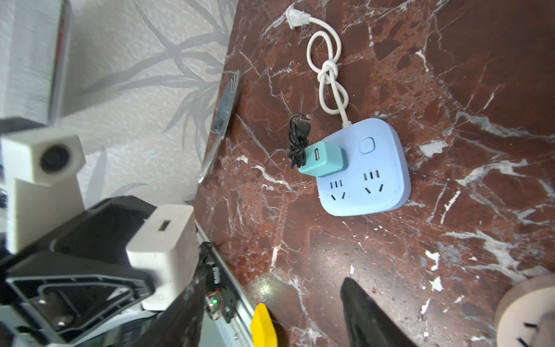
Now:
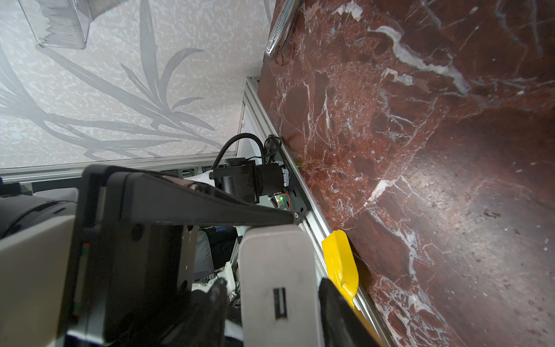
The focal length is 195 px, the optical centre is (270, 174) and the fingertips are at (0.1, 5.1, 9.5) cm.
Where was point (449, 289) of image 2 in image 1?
[320, 307]
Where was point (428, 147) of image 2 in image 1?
[287, 218]
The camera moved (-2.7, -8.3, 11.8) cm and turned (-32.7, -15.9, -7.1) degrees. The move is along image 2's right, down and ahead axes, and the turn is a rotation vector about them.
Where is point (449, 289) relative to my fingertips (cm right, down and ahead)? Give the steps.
Same point in image 1: (320, 307)
Lens distortion: small
Corrected for the turn = (320, 307) rotated by (32.7, 15.9, 7.1) degrees = (359, 192)
Parallax in y = 192 − 289 = -97 px
Pixels from centre = 192 − 174 = 18 px
Depth = (focal length × move down − pixels from centre × move ahead) / parallax = (195 × (-8.3) − 18 × 11.8) / (-97) = (-1618.5 − 212.4) / (-97) = -1830.9 / (-97) = 18.9 cm
Right of the camera ≈ 17.3 cm
Down from the camera ≈ 10.4 cm
Offset = (right, down, depth) − fingertips = (17.3, 10.4, 18.9) − (0.1, 5.1, 9.5) = (17.2, 5.3, 9.4) cm
Between the fingers? no
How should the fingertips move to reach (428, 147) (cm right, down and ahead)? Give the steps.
Same point in image 1: (287, 218)
Lens distortion: small
Corrected for the turn = (287, 218) rotated by (32.7, 15.9, 7.1) degrees = (349, 108)
Parallax in x = 349 − 428 = -79 px
Pixels from centre = 349 − 270 = 79 px
Depth = (focal length × move right − pixels from centre × move ahead) / parallax = (195 × (-2.7) − 79 × 11.8) / (-79) = (-526.5 − 932.2) / (-79) = -1458.7 / (-79) = 18.5 cm
Right of the camera ≈ 15.0 cm
Down from the camera ≈ -2.4 cm
Offset = (right, down, depth) − fingertips = (15.0, -2.4, 18.5) − (0.1, 5.1, 9.5) = (14.9, -7.5, 9.0) cm
Between the fingers? no
